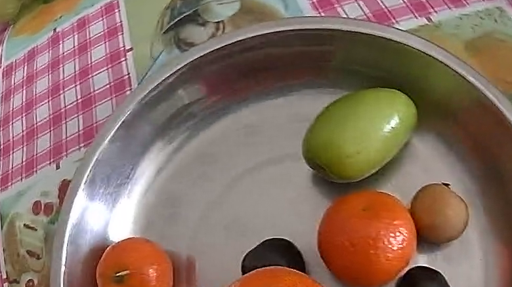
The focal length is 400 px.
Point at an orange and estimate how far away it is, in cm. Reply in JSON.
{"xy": [365, 234], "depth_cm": 14.8}
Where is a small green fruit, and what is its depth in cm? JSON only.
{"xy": [365, 128], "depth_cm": 16.5}
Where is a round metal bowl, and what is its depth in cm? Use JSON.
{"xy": [198, 166], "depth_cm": 20.8}
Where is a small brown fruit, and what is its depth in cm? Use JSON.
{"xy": [438, 210], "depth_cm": 15.7}
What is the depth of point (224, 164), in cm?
20.6
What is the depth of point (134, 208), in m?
0.20
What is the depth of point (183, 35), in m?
0.24
